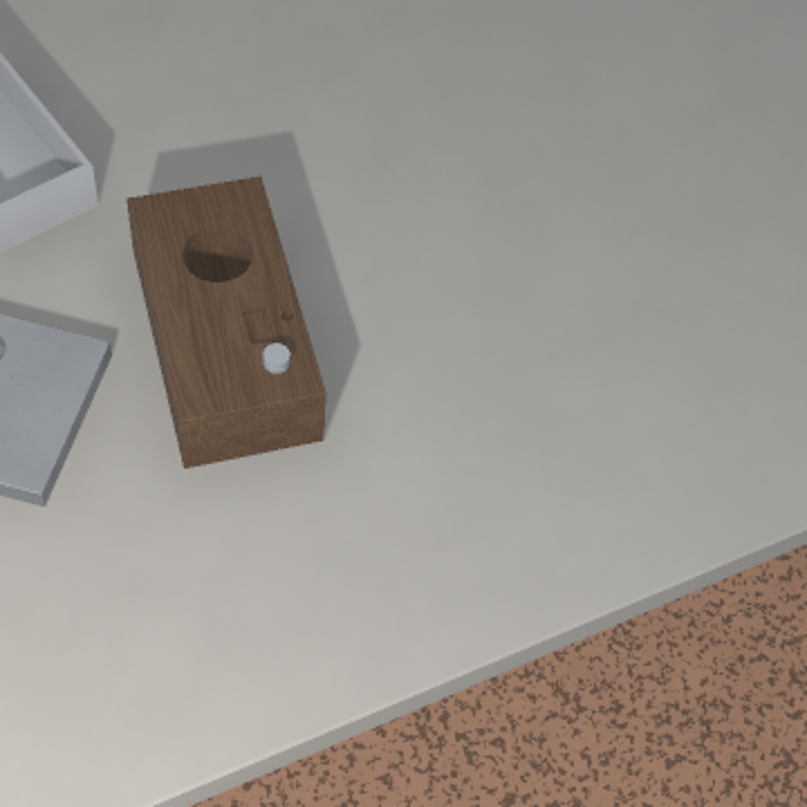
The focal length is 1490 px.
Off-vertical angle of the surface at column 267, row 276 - 90 degrees
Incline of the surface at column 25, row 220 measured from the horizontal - 90 degrees
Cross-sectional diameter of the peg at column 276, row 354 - 16 millimeters
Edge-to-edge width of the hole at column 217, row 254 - 45 millimeters
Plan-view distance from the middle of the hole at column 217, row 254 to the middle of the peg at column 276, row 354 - 92 millimeters
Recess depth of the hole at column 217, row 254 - 34 millimeters
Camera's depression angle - 57 degrees
